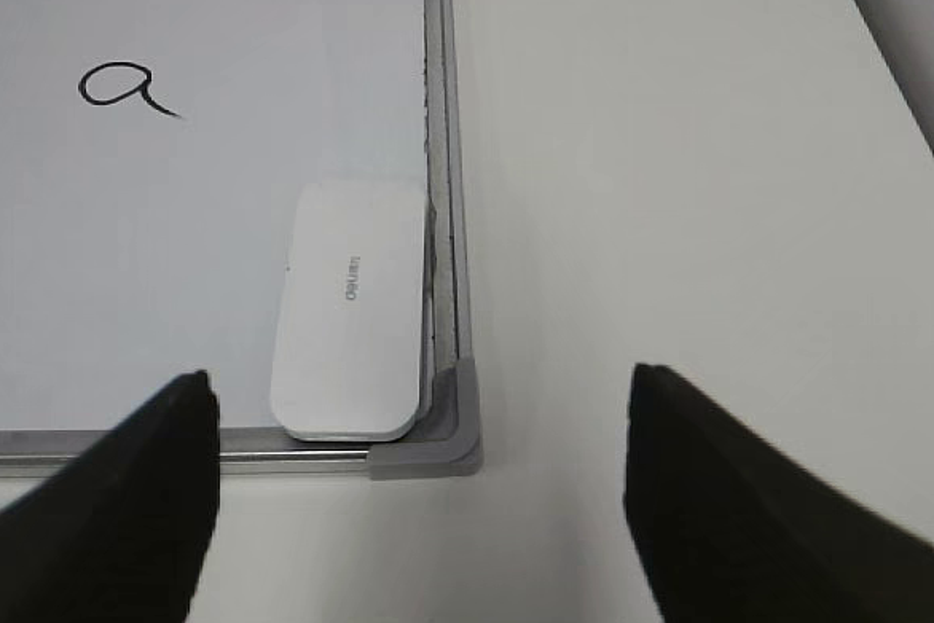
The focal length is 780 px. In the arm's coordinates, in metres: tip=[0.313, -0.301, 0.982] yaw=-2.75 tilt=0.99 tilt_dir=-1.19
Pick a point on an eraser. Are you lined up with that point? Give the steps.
Eraser: at (348, 309)
Going straight down, the gripper lands at: (404, 616)
Error right in the picture ≈ -0.025 m
Error up in the picture ≈ 0.118 m
Picture right, in the arm's axes = (cos(yaw), sin(yaw)) = (cos(-2.75), sin(-2.75)) = (-0.924, -0.382)
Picture up, in the arm's axes = (-sin(yaw), cos(yaw)) = (0.382, -0.924)
Move = error right × picture right + error up × picture up = -0.025 × (-0.924, -0.382) + 0.118 × (0.382, -0.924) = (0.068, -0.099) m
Target = tip + move = (0.313, -0.301) + (0.068, -0.099) = (0.381, -0.400) m
Length of the move = √(0.068² + (-0.099)²) = 0.120 m
Lined up (within 0.02 m)? 0.120 ≥ 0.02, so no
